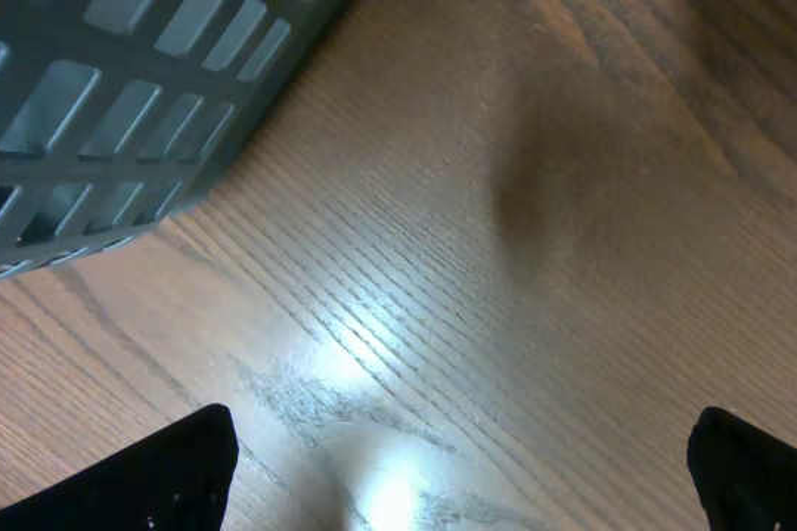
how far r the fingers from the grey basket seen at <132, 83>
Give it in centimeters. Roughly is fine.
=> 12 centimeters
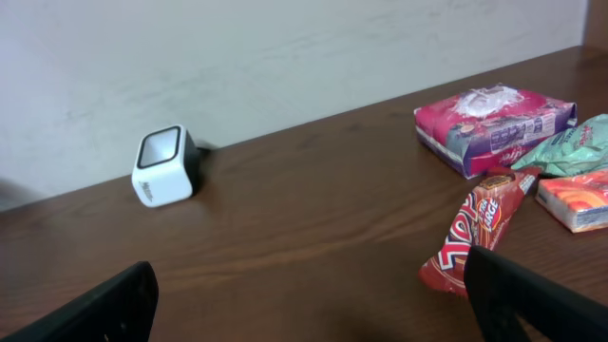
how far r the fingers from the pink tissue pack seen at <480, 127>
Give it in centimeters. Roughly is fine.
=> 32 centimeters
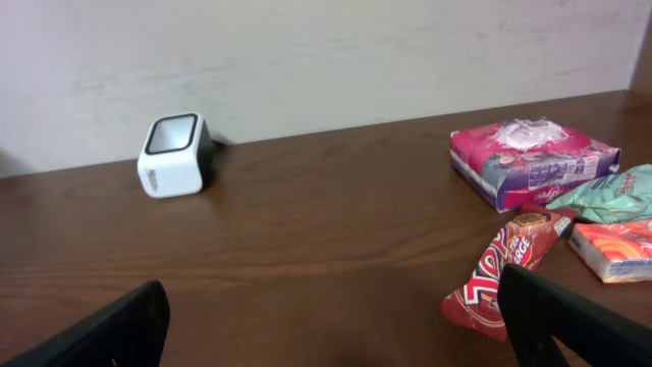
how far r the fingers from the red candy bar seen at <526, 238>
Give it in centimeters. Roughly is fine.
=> 27 centimeters
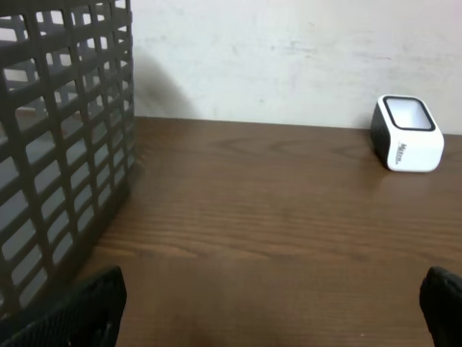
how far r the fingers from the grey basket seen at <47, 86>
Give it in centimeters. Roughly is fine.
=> 19 centimeters
